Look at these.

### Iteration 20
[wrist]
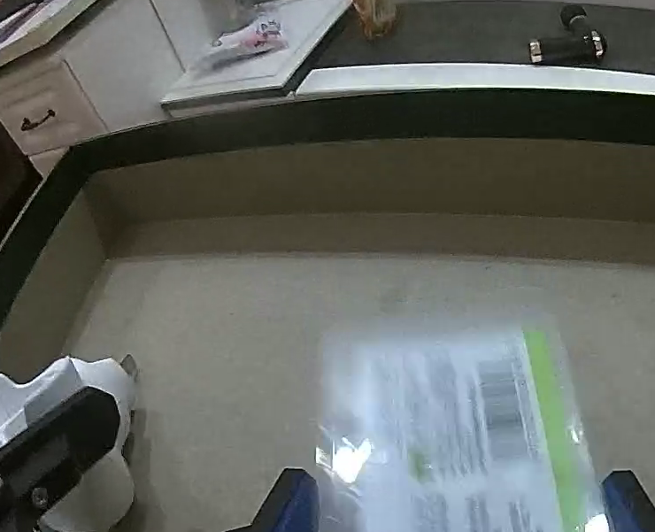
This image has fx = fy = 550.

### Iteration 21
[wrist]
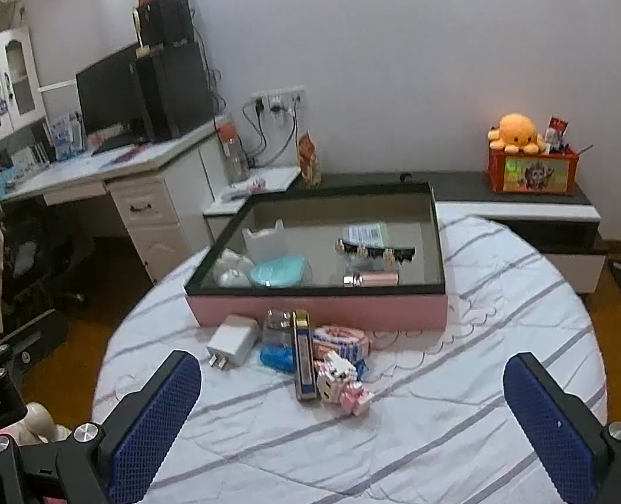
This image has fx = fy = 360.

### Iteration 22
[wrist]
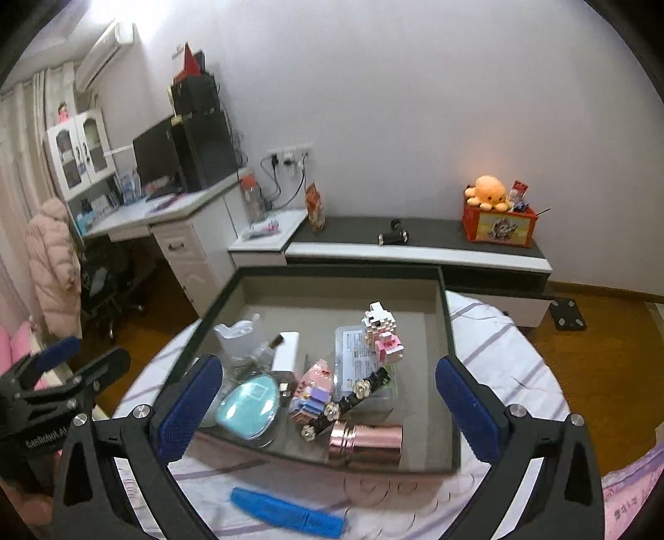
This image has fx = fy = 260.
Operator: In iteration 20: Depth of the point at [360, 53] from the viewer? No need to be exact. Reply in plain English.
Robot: 97 centimeters from the camera.

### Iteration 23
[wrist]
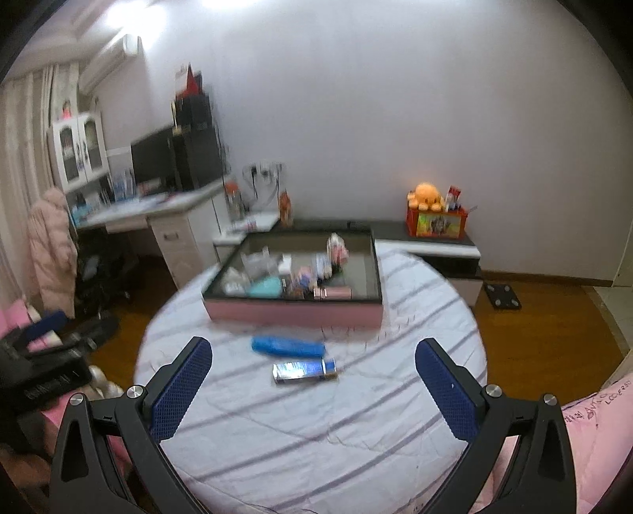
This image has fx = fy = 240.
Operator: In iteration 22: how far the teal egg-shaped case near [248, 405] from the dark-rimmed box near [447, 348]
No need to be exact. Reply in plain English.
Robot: Estimated: 19 centimeters.
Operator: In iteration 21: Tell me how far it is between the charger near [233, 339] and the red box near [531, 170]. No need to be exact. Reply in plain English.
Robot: About 117 centimeters apart.
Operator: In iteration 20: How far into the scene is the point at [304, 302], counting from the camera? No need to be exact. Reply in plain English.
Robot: Looks like 20 centimeters.
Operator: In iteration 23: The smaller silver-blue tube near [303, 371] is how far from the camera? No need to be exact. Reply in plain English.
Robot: 29 centimeters.
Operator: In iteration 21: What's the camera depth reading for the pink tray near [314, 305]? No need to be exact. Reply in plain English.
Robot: Depth: 36 centimeters.
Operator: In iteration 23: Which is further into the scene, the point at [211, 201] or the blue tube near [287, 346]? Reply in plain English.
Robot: The point at [211, 201], it's more distant.
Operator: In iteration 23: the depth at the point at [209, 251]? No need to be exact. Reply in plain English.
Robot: Roughly 129 centimeters from the viewpoint.
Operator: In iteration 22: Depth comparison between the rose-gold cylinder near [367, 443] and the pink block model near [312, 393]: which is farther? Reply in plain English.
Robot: The pink block model sits farther back.
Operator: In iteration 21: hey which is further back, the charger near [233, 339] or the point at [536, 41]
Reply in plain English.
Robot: It's the point at [536, 41].
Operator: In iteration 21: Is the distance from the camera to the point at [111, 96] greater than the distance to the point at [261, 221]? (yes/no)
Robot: yes
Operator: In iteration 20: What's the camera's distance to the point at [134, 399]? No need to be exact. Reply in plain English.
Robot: It's 20 centimeters away.
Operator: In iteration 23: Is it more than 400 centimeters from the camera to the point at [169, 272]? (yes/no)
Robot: no
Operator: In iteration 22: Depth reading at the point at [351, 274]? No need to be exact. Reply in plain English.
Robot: Maybe 33 centimeters.
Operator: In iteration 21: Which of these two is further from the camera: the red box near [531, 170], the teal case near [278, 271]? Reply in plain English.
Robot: Looks like the red box.
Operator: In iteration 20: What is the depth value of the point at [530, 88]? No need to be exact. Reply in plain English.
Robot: 16 centimeters, roughly.
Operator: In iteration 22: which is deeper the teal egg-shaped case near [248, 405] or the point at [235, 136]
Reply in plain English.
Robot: The point at [235, 136] is further.
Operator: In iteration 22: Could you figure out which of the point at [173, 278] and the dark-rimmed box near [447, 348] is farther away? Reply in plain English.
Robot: The point at [173, 278], it's more distant.
